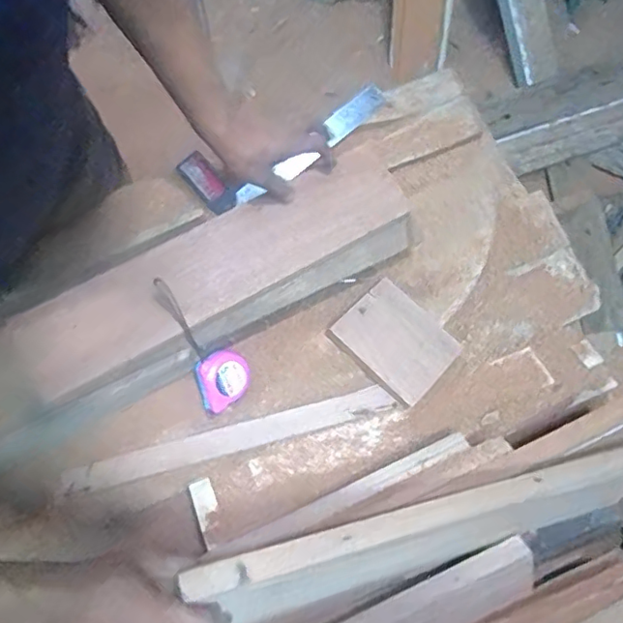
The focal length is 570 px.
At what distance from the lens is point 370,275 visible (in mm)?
790

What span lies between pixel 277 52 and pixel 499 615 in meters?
1.603

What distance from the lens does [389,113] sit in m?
0.845

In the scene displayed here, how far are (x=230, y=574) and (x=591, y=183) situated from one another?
4.544ft

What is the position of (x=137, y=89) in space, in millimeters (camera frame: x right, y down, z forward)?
(-414, -530, 1349)

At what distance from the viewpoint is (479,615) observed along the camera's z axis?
2.173 ft

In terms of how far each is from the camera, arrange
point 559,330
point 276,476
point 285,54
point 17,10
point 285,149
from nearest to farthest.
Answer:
point 17,10, point 285,149, point 276,476, point 559,330, point 285,54

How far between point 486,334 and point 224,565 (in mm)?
494

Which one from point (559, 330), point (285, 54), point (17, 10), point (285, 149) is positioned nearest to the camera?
point (17, 10)

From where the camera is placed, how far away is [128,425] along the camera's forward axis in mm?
724

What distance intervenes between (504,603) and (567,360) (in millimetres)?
331

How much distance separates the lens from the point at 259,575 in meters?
0.493

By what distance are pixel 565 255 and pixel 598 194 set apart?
749 mm

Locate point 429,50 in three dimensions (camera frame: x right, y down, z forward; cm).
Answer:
(32.0, -71.0, 154.1)

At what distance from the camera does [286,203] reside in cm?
70.9

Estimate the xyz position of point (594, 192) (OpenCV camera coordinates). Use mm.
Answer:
(735, -310, 1468)

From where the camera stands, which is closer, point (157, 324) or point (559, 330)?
point (157, 324)

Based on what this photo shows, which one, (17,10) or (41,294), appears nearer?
(17,10)

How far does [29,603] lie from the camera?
41.8 cm

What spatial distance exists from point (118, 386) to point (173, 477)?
151 millimetres

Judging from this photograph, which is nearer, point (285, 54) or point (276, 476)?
point (276, 476)

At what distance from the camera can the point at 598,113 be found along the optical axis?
147.3 cm

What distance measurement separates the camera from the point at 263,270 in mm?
693
